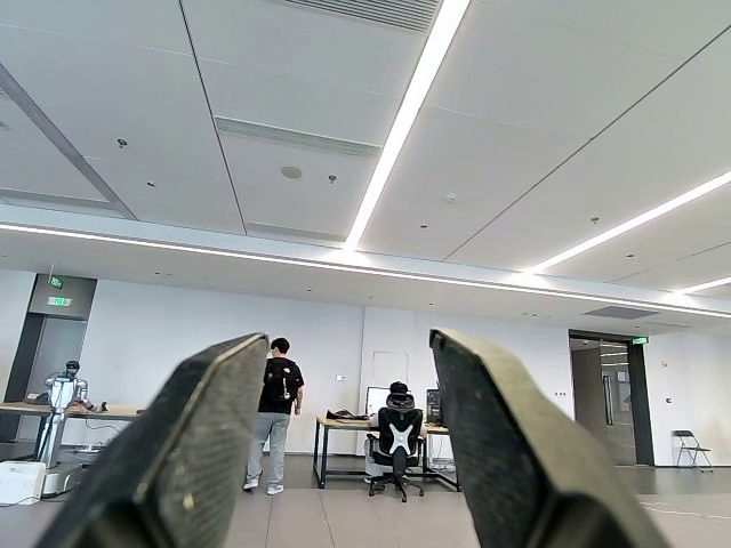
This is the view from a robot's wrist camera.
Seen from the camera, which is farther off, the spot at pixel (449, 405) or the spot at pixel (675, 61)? the spot at pixel (675, 61)
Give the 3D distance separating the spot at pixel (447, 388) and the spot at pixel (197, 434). 5.5 centimeters
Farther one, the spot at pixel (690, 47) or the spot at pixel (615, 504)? the spot at pixel (690, 47)
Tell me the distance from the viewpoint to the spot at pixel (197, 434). 6.3 centimeters
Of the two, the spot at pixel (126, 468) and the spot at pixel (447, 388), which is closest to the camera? the spot at pixel (126, 468)
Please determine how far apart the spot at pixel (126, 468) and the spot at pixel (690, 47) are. 229.4 centimeters
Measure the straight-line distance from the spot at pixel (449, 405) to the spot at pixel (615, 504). 3.6 centimeters
